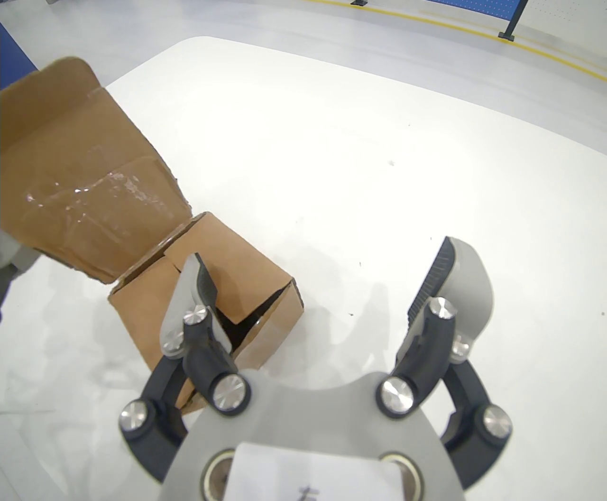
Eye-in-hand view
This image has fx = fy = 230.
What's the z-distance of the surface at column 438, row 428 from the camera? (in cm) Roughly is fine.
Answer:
15 cm
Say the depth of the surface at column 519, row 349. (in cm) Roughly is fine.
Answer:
18 cm
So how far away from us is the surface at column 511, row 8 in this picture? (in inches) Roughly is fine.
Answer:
72 in
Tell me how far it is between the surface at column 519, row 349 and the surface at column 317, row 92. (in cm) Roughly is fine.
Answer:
39 cm
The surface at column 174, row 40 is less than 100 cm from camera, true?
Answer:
no
